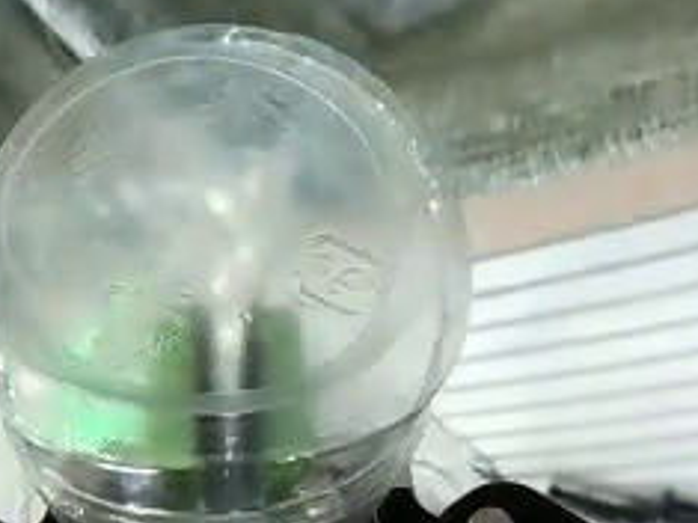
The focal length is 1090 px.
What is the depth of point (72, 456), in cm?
9.1
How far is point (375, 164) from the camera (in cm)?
9.8
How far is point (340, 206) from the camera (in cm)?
9.6
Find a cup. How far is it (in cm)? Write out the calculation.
Pixel: (221, 262)
Endpoints: (34, 484), (460, 243)
Apparent size = sqrt((460 - 34)^2 + (484 - 243)^2) = 489 px
Physical size ≈ 4.5 cm
Distance = focal length * physical size / apparent size = 1090 * 4.5 / 489 = 10.0 cm
